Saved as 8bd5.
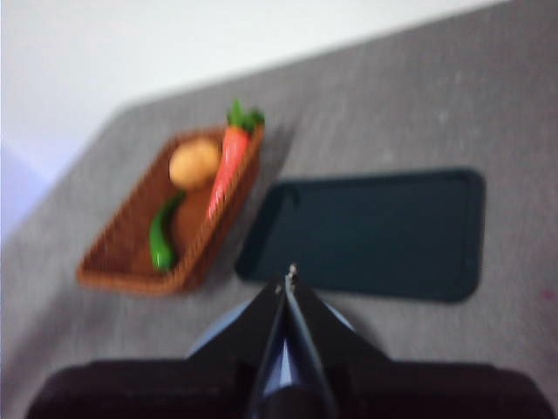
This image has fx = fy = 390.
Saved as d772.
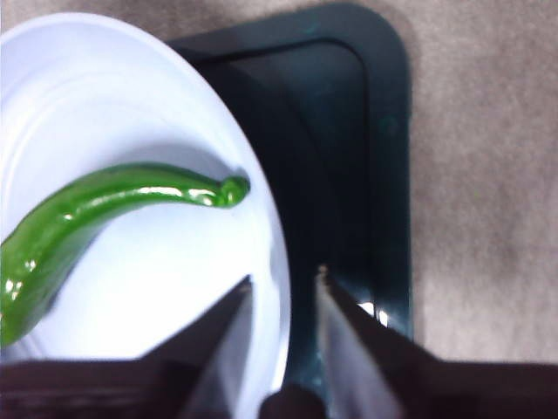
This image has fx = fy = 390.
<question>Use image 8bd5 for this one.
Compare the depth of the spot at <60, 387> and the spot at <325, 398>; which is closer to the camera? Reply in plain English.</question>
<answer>The nearer one is the spot at <60, 387>.</answer>
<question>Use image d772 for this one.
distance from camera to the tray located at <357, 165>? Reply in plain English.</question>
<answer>13.8 cm or so.</answer>
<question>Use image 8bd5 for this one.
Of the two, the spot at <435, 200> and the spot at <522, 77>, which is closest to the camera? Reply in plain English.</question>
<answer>The spot at <435, 200> is closer.</answer>
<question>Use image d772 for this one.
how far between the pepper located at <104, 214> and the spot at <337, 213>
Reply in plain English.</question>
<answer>9.1 cm</answer>
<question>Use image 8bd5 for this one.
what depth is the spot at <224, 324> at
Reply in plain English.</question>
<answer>43.6 cm or so.</answer>
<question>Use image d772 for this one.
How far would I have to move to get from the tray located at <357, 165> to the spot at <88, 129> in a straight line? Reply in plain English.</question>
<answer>Approximately 12.7 cm.</answer>
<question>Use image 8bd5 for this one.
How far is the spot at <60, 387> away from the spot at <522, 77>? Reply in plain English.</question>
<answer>Roughly 57.0 cm.</answer>
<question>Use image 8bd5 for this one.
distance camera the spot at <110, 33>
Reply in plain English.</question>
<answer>86.5 cm, roughly.</answer>
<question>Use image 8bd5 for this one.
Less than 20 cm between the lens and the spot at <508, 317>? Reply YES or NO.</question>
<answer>NO.</answer>
